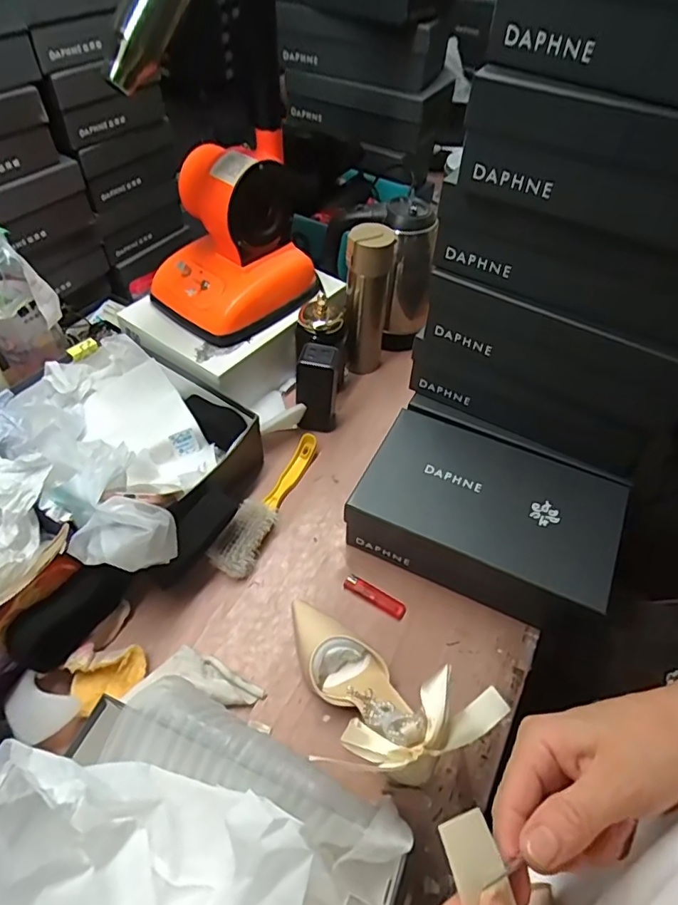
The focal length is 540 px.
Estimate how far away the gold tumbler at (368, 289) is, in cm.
83.4
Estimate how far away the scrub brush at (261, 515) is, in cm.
72.9
